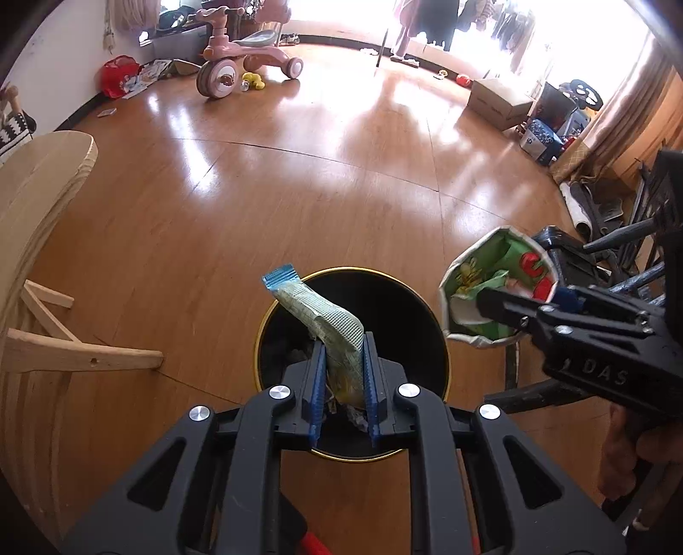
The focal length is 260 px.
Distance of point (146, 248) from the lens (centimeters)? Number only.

55.6

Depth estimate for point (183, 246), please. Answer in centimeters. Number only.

58.2

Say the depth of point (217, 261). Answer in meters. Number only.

0.582

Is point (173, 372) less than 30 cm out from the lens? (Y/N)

N

